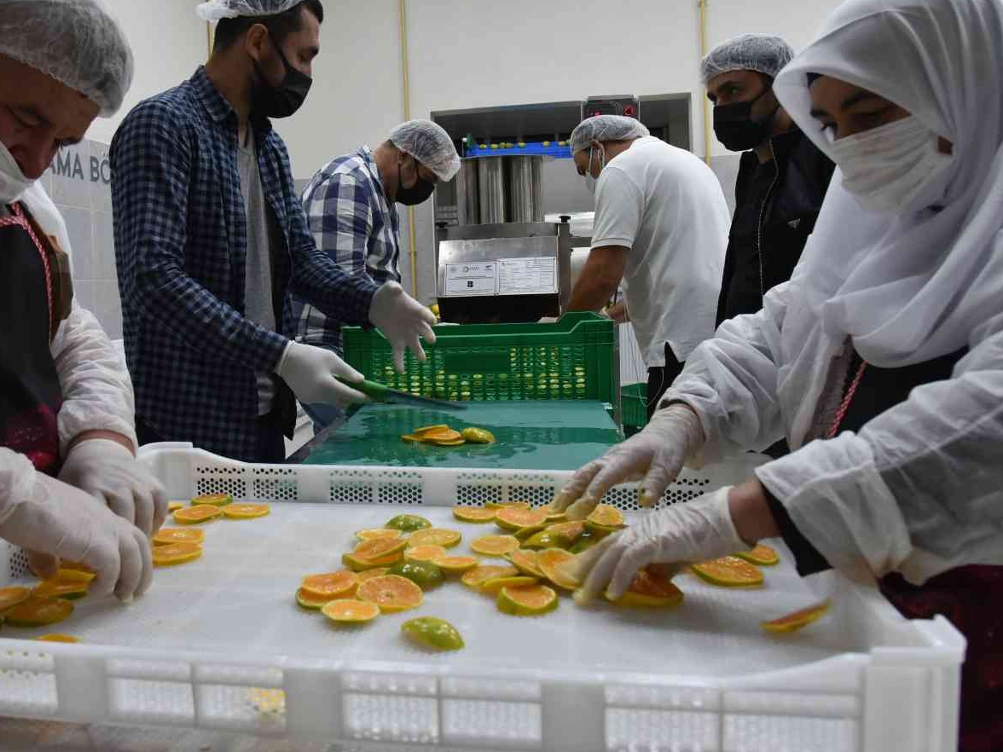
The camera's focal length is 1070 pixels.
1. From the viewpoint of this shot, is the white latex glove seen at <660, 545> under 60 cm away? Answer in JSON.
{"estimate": false}
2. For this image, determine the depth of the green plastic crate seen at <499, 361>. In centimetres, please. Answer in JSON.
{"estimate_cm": 215}
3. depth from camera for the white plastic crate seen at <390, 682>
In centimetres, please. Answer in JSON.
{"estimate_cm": 82}
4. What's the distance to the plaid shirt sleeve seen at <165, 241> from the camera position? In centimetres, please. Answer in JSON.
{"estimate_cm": 170}
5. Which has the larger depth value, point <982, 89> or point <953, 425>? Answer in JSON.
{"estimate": "point <982, 89>"}
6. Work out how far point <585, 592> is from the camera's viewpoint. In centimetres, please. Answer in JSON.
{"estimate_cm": 105}
